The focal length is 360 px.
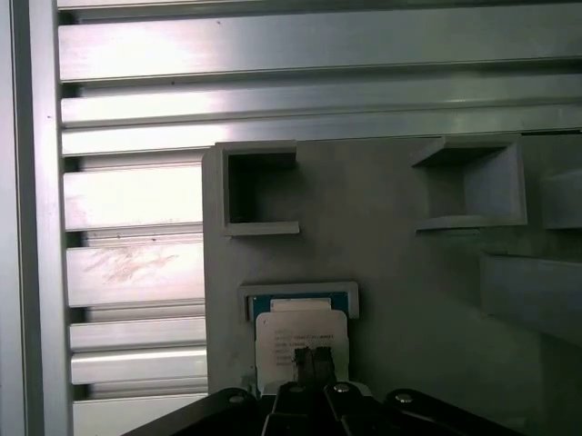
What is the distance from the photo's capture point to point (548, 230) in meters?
0.186

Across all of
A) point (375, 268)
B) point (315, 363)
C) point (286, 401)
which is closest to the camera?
point (286, 401)

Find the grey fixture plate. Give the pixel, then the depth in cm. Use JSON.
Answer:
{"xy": [401, 300], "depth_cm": 18.3}

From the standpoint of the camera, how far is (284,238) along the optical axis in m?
0.184

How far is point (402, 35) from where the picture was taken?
19.5 cm

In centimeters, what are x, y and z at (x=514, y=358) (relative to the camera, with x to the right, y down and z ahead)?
(11.6, 7.0, 18.4)

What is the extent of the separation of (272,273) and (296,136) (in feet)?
0.240

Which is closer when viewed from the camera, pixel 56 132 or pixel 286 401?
pixel 286 401

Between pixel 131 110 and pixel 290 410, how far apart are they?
0.168m

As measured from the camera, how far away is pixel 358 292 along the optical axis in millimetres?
183

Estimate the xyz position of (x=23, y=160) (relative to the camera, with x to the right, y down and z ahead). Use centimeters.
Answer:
(-14.1, -3.3, 18.9)

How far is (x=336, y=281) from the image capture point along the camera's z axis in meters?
0.178

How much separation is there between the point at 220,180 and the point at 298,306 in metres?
0.069

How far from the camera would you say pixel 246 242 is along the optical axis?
184 millimetres

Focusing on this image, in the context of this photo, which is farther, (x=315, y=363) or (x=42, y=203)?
(x=42, y=203)

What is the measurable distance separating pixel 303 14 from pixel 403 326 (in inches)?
6.89

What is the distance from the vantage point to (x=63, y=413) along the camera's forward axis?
0.606 feet

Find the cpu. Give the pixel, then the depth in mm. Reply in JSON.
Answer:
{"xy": [300, 329], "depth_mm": 167}

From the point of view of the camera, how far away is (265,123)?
192mm
